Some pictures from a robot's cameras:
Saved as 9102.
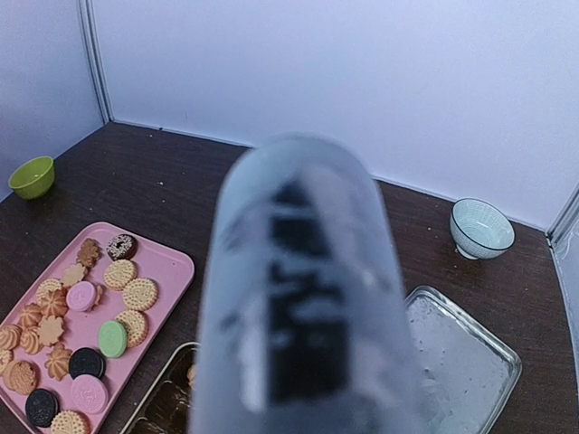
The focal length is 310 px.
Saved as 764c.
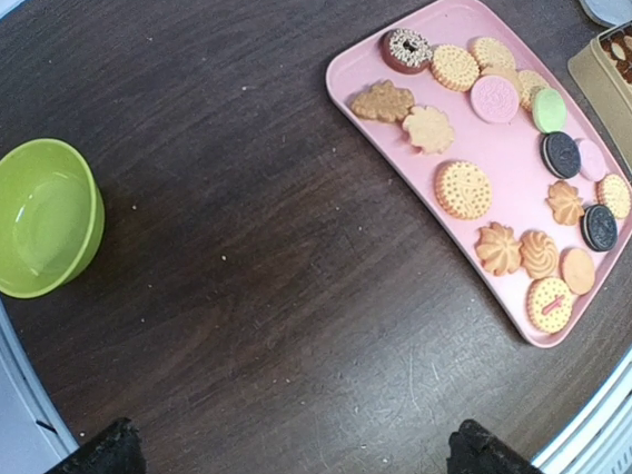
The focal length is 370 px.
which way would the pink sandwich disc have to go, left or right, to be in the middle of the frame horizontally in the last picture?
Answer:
left
